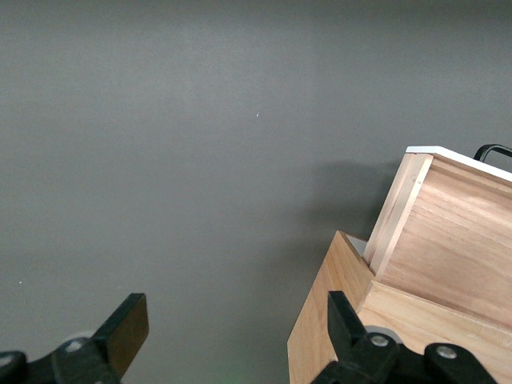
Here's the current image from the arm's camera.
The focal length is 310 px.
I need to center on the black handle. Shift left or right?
right

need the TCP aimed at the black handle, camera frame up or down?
up

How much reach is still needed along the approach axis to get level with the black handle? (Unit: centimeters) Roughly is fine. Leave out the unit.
24

